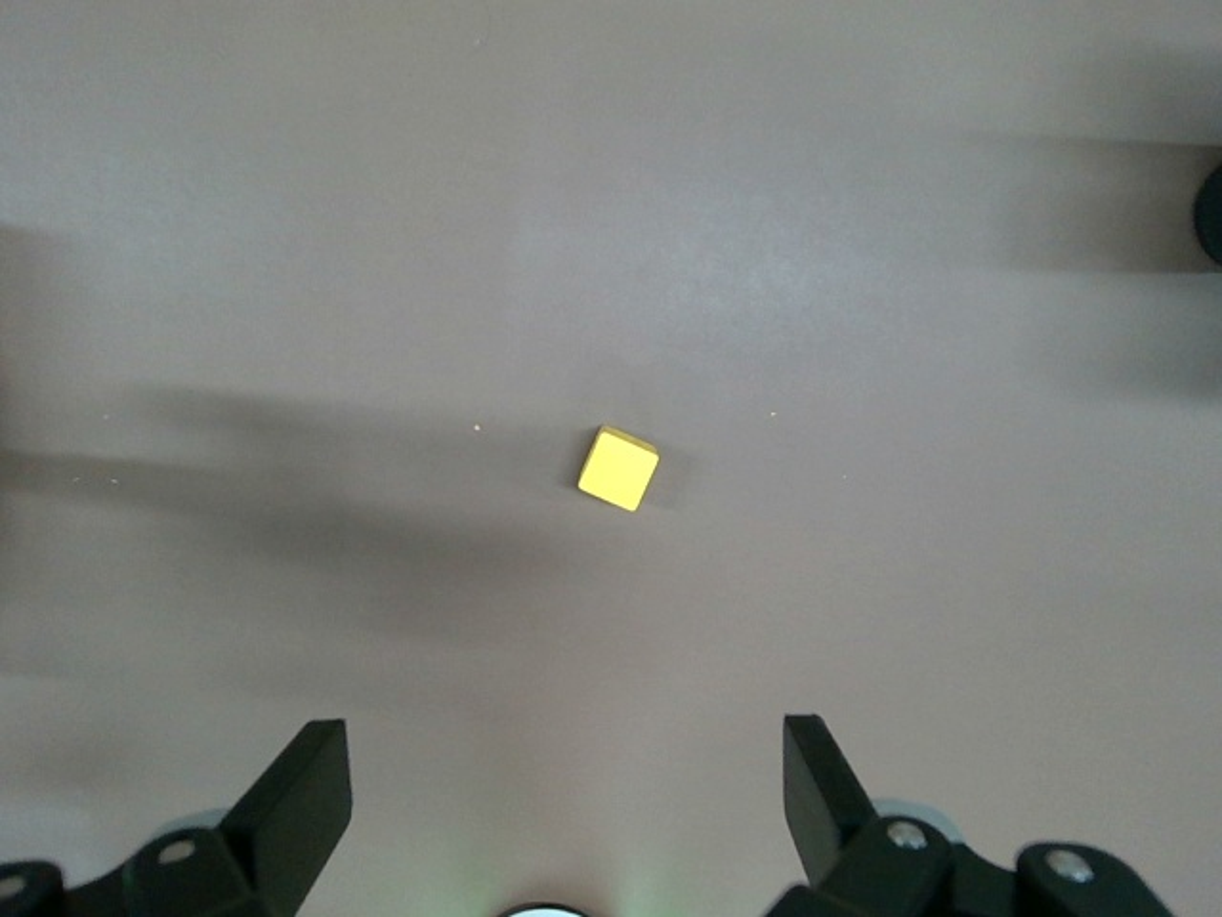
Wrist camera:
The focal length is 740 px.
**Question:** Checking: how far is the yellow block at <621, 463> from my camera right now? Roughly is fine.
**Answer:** 569 mm

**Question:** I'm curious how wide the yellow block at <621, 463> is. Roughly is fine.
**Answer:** 50 mm

